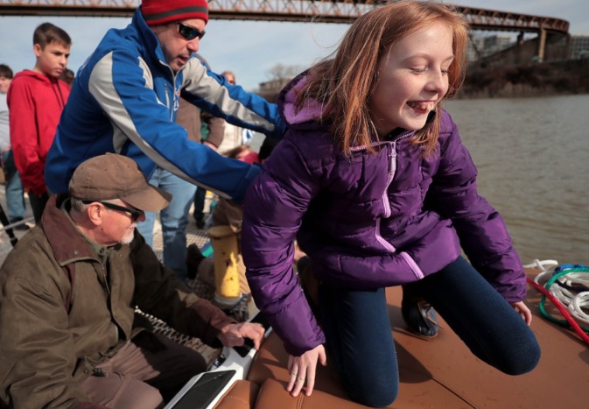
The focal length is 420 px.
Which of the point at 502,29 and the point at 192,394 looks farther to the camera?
the point at 502,29

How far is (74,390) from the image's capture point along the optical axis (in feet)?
3.72

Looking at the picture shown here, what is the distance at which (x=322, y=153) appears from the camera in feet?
3.76

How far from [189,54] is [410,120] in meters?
1.00

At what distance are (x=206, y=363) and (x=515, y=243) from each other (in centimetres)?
357

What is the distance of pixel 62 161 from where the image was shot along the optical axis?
1.73 meters

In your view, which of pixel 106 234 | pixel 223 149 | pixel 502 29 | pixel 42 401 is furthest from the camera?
pixel 502 29

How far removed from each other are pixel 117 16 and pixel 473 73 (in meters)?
28.5

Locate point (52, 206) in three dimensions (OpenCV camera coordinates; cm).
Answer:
(-76, 1, 129)

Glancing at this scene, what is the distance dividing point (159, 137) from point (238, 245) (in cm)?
121

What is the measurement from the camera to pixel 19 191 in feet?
13.3

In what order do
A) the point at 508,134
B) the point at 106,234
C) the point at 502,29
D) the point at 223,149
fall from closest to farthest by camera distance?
1. the point at 106,234
2. the point at 223,149
3. the point at 508,134
4. the point at 502,29

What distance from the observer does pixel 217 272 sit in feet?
7.72

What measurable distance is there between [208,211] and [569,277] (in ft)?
11.2

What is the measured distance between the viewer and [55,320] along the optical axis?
118 centimetres

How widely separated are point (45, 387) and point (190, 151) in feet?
2.51

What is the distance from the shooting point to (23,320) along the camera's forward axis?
1.10m

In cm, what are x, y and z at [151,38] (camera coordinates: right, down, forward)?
(-55, -63, 158)

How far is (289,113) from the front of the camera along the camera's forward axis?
3.77 feet

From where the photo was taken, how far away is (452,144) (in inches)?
52.5

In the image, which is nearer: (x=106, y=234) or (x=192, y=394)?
(x=192, y=394)

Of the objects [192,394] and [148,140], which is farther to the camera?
[148,140]

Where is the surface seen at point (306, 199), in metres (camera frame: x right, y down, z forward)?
(0.04, -0.02, 1.20)
